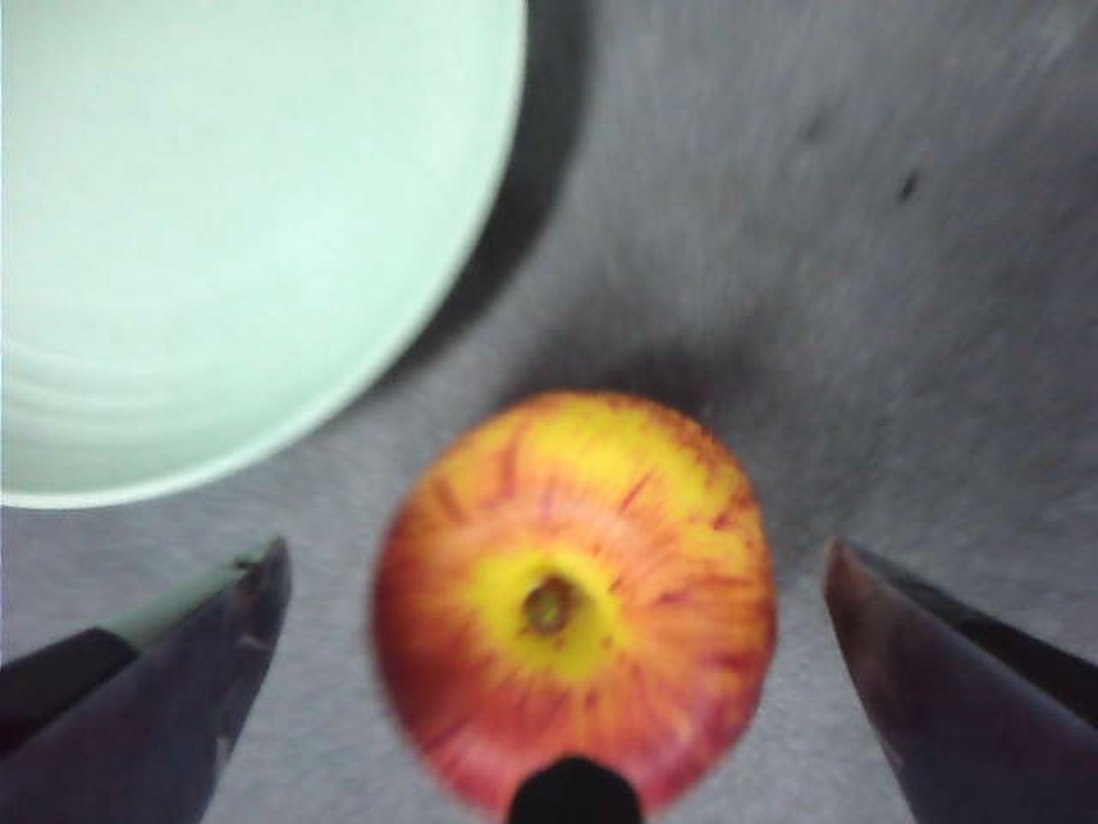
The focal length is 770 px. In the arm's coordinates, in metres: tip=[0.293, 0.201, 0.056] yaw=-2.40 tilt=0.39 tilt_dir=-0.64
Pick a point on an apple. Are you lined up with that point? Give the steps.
Apple: at (575, 594)
Spot straight below the gripper: (561, 559)
Error right in the image ≈ 0.004 m
Error up in the image ≈ -0.003 m
Image right, in the arm's axes = (cos(yaw), sin(yaw)) = (cos(-2.40), sin(-2.40)) = (-0.737, -0.675)
Image up, in the arm's axes = (-sin(yaw), cos(yaw)) = (0.675, -0.737)
Move = error right * image right + error up * image up = 0.004 * (-0.737, -0.675) + (-0.003) * (0.675, -0.737) = (-0.005, 0.000) m
Goal = tip + move = (0.293, 0.201) + (-0.005, 0.000) = (0.288, 0.201) m
Length of the move = sqrt((-0.005)^2 + 0.000^2) = 0.005 m
Lined up (within 0.02 m)? 0.005 < 0.02, so yes
